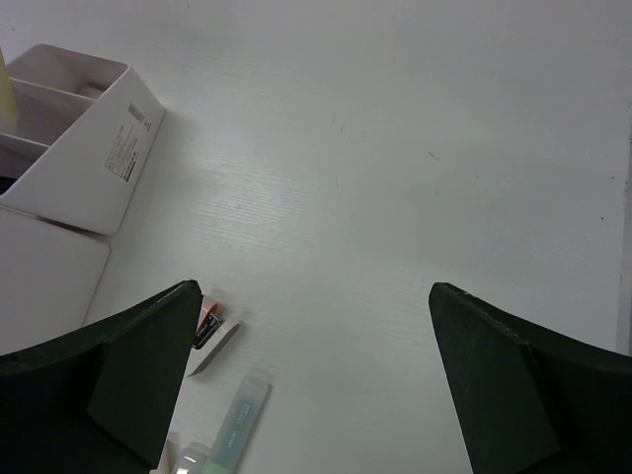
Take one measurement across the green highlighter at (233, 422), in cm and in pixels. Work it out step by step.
Actual size ≈ 2.5 cm
Endpoints: (224, 419), (251, 430)
Apparent size = √((251 − 224)² + (430 − 419)²) = 29 px
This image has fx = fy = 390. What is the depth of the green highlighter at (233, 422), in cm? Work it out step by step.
Depth = focal length × actual size / apparent size = 390 × 2.5 / 29 = 33.6 cm
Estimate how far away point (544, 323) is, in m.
0.33
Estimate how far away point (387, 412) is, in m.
0.33
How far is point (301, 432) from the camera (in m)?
0.33
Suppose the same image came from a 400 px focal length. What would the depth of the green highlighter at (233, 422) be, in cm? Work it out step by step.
Depth = focal length × actual size / apparent size = 400 × 2.5 / 29 = 34.5 cm
